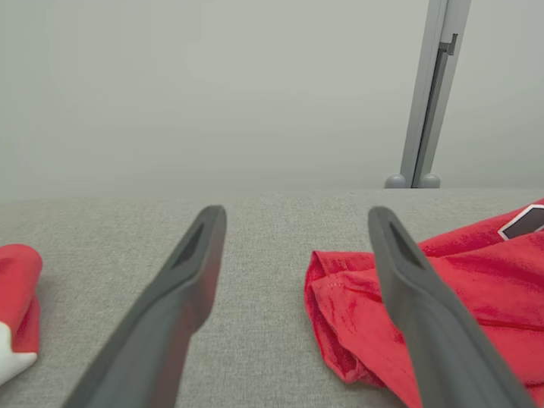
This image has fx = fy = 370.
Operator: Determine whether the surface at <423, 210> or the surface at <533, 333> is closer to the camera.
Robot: the surface at <533, 333>
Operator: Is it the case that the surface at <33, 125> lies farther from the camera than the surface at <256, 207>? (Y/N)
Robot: Y
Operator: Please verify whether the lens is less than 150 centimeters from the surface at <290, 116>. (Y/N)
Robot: Y
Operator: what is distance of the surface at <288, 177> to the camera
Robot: 72.9 centimeters
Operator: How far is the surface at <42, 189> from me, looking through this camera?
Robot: 76.3 centimeters
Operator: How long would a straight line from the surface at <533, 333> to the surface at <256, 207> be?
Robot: 25.4 centimeters
